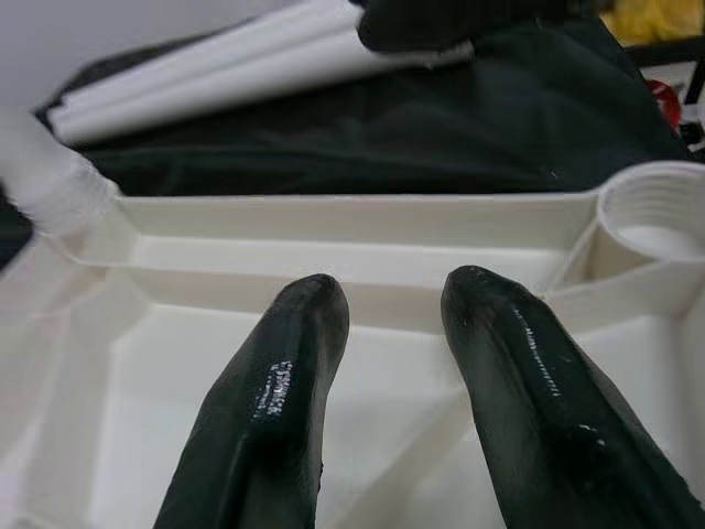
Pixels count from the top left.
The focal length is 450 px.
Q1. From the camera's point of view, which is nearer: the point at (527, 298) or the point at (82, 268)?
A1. point at (527, 298)

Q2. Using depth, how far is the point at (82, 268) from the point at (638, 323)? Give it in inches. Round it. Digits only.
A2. 11

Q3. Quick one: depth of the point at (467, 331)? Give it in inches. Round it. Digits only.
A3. 3

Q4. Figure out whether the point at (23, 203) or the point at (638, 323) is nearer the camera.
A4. point at (638, 323)

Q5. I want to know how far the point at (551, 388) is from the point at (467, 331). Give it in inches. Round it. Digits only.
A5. 1

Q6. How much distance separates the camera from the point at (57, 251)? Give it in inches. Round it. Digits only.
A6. 10

